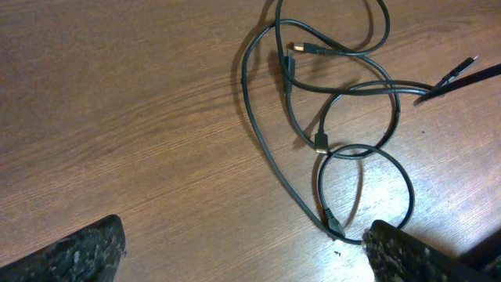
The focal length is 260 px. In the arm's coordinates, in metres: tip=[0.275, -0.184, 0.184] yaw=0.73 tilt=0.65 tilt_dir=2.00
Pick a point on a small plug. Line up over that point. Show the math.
Small plug: pixel (321, 136)
Spot straight below the gripper: (211, 198)
Offset right in the image ≈ 0.135 m
Offset up in the image ≈ 0.076 m
Image right, in the arm's axes = (cos(yaw), sin(yaw)) = (cos(0.73), sin(0.73)) = (0.745, 0.667)
Image up, in the arm's axes = (-sin(yaw), cos(yaw)) = (-0.667, 0.745)
Move = offset right × image right + offset up × image up = 0.135 × (0.745, 0.667) + 0.076 × (-0.667, 0.745) = (0.050, 0.147) m
New position = tip + move = (0.275, -0.184) + (0.050, 0.147) = (0.325, -0.037) m
Distance to move = √(0.050² + 0.147²) = 0.155 m
Lined up already (within 0.02 m)? 0.155 ≥ 0.02, so no
